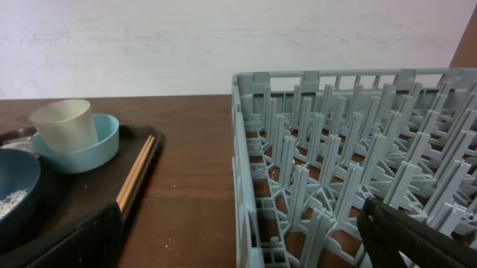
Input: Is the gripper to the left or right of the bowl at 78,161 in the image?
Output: right
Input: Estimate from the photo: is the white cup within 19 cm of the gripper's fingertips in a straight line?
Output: no
